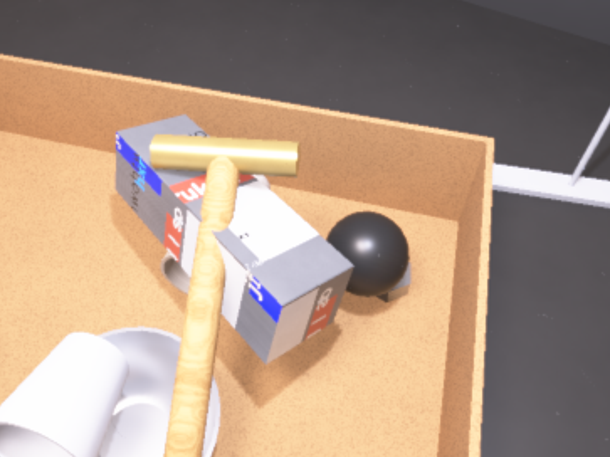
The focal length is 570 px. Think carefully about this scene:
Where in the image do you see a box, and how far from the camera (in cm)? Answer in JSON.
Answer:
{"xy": [256, 246], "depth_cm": 40.0}

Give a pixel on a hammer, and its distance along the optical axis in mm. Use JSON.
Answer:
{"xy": [200, 325], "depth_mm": 386}

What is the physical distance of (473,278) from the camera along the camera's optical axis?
443 mm

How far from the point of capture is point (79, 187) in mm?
613

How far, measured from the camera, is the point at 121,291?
54.1 centimetres

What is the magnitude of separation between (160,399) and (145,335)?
2.20 inches

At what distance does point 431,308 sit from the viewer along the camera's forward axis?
0.535 m

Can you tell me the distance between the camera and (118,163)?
48.2 cm

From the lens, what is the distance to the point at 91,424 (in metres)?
0.376

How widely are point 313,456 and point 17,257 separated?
339 millimetres

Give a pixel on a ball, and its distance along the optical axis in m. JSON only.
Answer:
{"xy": [372, 252], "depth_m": 0.464}

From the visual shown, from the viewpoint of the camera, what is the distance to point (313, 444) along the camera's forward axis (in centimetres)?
46.6

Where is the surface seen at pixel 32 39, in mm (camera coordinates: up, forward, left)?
(266, 770, 384)

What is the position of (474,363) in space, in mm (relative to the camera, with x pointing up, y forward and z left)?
(-85, 382, -108)

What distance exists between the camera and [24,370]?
1.628ft
